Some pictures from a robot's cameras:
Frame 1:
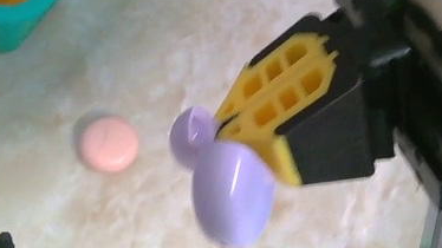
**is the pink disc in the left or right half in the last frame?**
left

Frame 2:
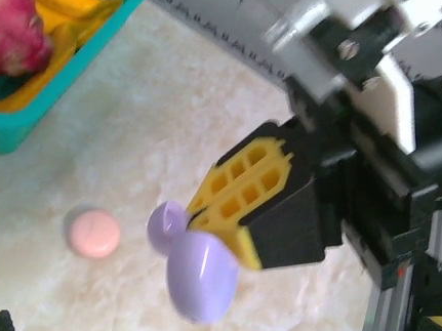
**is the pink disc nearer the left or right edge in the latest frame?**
left

